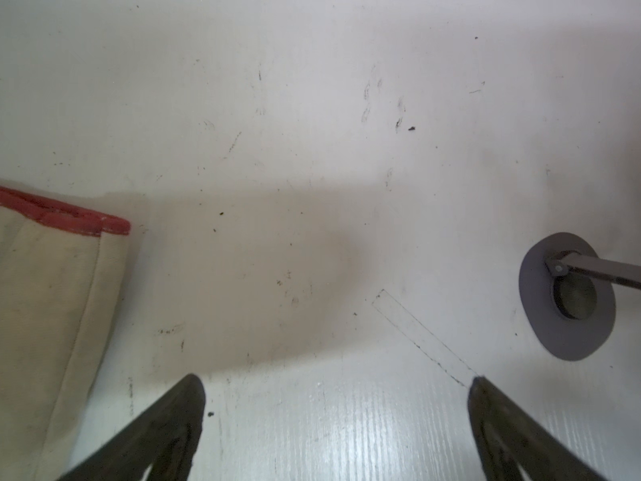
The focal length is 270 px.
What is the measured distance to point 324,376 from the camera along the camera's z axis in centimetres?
15.4

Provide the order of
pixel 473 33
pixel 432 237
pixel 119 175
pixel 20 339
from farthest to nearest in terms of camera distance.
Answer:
pixel 473 33
pixel 432 237
pixel 119 175
pixel 20 339

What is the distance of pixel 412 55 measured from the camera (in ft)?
0.64

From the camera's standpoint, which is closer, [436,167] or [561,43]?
[436,167]

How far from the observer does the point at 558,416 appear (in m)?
0.17

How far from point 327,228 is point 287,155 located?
0.164 feet

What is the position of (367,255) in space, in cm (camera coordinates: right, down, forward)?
(3.1, 0.9, 16.8)

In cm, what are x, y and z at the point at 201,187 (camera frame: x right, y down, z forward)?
(-6.8, -2.9, 15.9)

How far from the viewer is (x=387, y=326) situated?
0.16 m

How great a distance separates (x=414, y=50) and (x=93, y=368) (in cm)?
26.7

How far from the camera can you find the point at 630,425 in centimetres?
17.8

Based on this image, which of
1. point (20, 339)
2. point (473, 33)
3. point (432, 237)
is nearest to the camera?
point (20, 339)

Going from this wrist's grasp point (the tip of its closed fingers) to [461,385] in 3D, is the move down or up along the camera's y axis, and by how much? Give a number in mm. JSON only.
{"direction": "down", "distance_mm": 35}

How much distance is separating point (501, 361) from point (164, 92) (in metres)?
0.27

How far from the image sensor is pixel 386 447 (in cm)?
15.3

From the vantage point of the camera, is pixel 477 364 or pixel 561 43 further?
pixel 561 43

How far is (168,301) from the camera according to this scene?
0.15 metres

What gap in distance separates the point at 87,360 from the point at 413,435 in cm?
17.3

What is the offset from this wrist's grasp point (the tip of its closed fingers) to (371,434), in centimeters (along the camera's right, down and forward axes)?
(2.4, 5.4, 5.9)

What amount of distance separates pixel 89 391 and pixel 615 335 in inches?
13.35

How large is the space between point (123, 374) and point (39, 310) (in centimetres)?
4.5

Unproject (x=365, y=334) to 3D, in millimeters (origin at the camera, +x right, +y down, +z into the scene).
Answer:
(28, 53, 161)

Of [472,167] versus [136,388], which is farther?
[472,167]

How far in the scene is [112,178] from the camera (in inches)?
6.02

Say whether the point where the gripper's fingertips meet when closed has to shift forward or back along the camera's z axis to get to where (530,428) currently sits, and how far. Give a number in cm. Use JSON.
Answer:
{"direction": "back", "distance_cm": 2.9}

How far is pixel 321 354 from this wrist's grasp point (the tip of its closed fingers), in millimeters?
63

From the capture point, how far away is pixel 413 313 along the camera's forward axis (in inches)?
6.58
